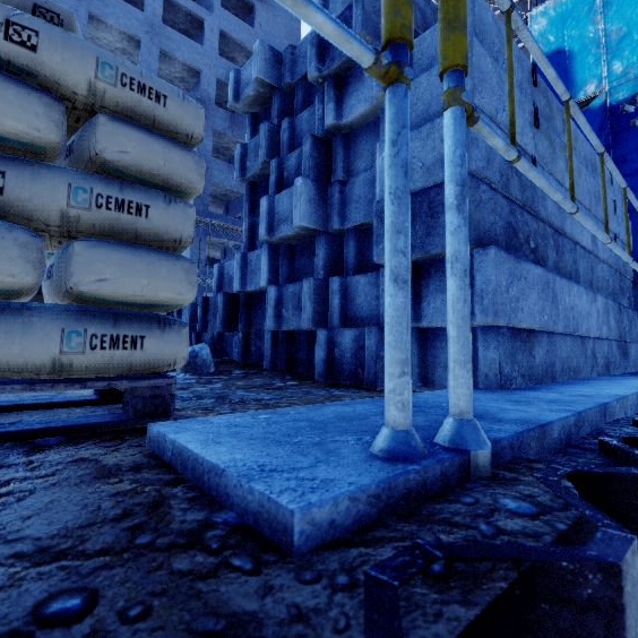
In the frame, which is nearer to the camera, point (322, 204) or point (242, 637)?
point (242, 637)

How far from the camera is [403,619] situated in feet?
1.15

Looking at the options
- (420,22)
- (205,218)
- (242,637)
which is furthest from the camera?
(205,218)

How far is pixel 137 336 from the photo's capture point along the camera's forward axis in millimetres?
1101

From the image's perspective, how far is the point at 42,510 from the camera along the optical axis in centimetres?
56

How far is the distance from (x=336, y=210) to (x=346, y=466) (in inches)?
91.9

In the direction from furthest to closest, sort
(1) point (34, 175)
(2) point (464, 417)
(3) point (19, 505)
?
(1) point (34, 175) → (2) point (464, 417) → (3) point (19, 505)

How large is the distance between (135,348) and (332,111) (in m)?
2.33

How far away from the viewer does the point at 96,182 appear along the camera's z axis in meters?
1.05

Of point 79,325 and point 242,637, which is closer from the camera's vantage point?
point 242,637

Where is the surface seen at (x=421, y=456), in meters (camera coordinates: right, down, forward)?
(0.19, 0.25, 0.67)

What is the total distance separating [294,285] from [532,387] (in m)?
1.77

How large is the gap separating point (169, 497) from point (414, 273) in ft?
5.84

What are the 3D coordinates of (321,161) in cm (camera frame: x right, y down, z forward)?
(2, -125, 280)

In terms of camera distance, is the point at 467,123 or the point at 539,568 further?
the point at 467,123

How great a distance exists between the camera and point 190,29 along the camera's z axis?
27092 mm

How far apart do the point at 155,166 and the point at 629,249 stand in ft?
9.05

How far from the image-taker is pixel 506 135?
6.73ft

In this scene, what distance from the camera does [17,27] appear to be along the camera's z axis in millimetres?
931

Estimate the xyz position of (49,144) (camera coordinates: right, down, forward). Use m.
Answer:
(-0.75, -0.49, 0.99)

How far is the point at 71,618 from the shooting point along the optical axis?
346mm

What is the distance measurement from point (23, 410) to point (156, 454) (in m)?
0.81

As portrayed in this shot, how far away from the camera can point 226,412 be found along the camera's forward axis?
4.48 ft
